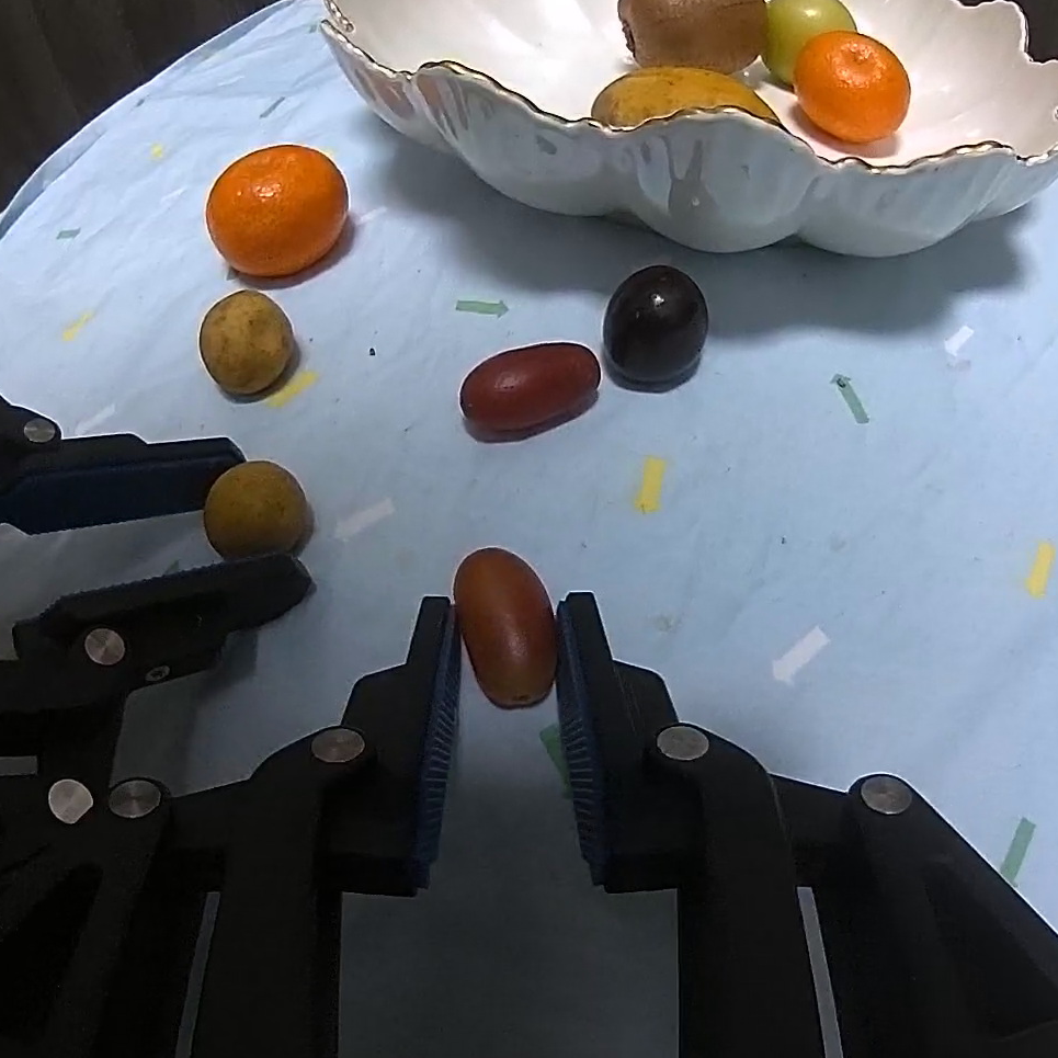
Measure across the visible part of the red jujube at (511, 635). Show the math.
Physical span ≈ 3.1 cm
Endpoints: (484, 549), (534, 705)
Span in pixels = √((534 - 484)² + (705 - 549)²) = 164 px
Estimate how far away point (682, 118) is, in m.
0.12
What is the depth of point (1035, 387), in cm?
15.3
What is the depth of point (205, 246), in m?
0.22
